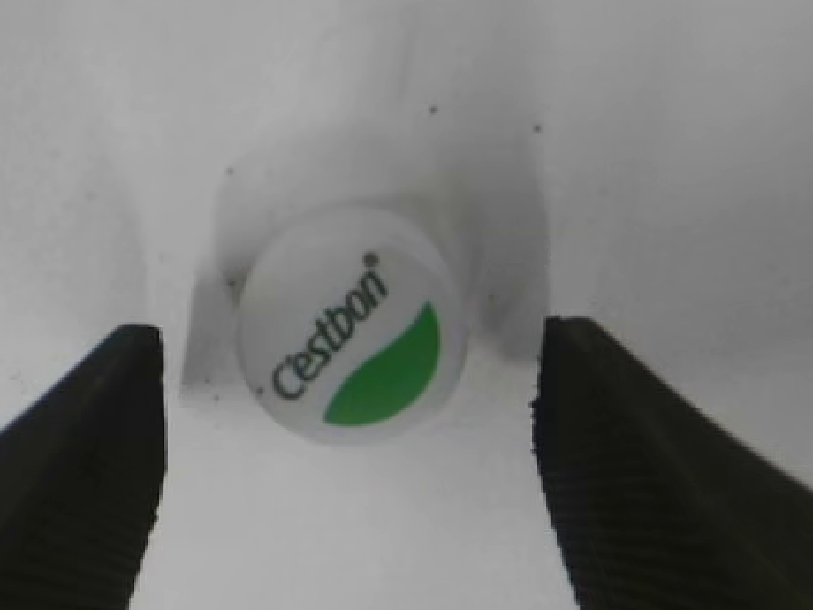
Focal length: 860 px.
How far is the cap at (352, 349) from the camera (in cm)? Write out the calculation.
True size ~ 2.9 cm
Edge pixels: (341, 208), (359, 437)
Size in pixels = sqrt((359 - 341)**2 + (437 - 208)**2) = 230 px
Depth = focal length * true size / size in pixels = 860 * 2.9 / 230 = 10.8 cm
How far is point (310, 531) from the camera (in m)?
0.130
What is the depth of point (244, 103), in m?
0.113
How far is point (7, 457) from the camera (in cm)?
8.4
